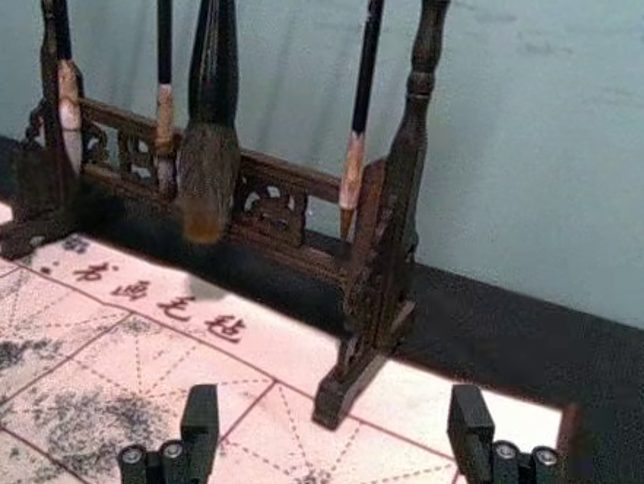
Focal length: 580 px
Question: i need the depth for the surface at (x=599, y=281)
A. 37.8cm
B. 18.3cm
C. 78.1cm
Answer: A.

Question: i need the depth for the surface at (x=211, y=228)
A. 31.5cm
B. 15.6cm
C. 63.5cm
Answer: A.

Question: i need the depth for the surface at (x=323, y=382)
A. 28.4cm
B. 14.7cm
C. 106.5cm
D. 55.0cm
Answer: A.

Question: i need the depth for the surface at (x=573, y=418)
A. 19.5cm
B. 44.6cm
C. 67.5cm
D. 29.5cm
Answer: D.

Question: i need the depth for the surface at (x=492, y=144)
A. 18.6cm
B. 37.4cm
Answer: B.

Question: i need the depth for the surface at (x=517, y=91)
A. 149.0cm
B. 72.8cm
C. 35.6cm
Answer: C.

